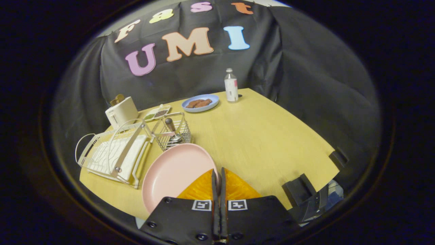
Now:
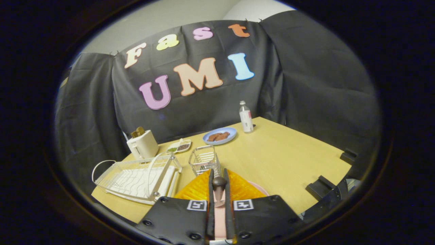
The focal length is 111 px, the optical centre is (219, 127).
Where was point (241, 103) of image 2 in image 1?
[228, 70]
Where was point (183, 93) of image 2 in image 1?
[168, 59]
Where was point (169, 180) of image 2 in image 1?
[137, 153]
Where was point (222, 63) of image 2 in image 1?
[216, 33]
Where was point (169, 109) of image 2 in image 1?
[153, 74]
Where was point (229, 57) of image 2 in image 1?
[225, 28]
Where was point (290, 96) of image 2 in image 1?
[285, 74]
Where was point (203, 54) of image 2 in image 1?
[197, 24]
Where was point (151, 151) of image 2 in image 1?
[129, 120]
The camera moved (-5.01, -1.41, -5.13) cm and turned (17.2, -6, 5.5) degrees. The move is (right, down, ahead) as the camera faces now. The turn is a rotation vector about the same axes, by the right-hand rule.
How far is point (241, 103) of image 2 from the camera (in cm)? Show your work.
In image 1: (228, 70)
Lens distortion: too large to triangulate
Depth by eye ≈ 61.8 cm
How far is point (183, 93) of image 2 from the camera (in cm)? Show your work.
In image 1: (168, 59)
Lens distortion: too large to triangulate
Depth by eye ≈ 85.7 cm
